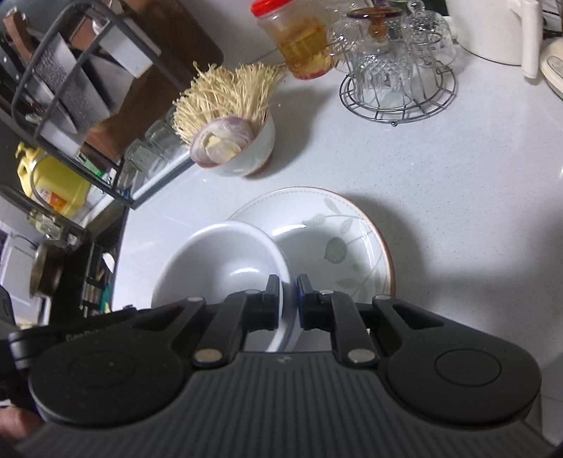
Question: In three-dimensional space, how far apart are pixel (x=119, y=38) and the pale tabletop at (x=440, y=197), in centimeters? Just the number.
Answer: 45.1

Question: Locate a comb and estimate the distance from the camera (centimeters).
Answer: No comb in this image.

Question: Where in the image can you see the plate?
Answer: (x=338, y=240)

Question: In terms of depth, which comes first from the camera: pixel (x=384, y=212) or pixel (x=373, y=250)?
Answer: pixel (x=373, y=250)

